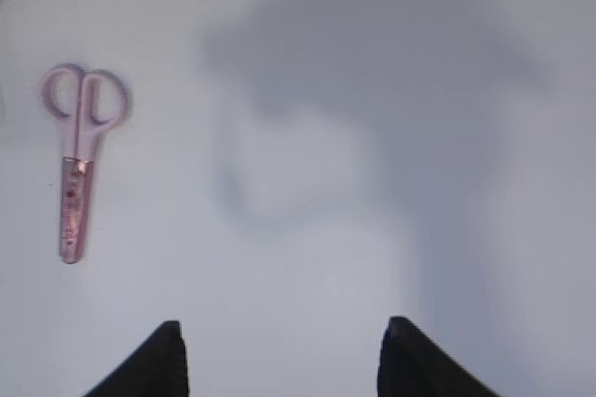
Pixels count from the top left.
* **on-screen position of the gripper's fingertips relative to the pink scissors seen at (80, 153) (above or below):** below
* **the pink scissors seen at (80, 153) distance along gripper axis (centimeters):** 20
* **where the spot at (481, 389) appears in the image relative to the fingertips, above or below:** below
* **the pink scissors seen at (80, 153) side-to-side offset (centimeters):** left 12
